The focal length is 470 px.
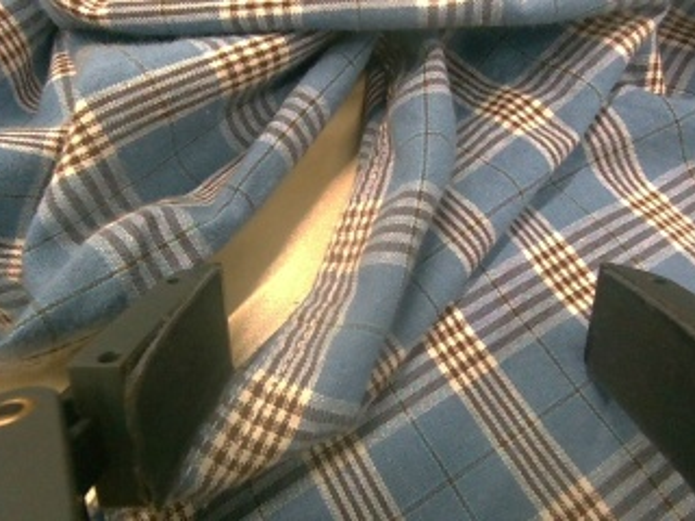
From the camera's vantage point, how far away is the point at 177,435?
0.07m

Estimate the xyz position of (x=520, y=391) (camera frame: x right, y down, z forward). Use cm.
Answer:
(3.7, 2.8, 9.8)

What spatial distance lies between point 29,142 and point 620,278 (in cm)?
12.7

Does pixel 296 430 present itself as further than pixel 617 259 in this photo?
No

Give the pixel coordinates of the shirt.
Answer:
(509, 163)

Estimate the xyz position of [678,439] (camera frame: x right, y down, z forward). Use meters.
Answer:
(0.050, 0.027, 0.069)

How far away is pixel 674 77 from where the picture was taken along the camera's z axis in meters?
0.13

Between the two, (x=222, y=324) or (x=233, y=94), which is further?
(x=233, y=94)

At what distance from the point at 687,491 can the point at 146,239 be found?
11.4cm

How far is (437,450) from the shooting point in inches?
3.66

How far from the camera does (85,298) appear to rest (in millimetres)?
87

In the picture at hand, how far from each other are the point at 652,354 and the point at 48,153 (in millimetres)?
129

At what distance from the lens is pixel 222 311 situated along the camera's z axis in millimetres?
89

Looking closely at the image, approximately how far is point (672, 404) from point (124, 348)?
0.08m

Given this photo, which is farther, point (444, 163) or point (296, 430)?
point (444, 163)

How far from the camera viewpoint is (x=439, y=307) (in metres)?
0.11

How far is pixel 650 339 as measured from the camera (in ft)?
0.24

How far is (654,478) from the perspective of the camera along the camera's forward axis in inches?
3.52
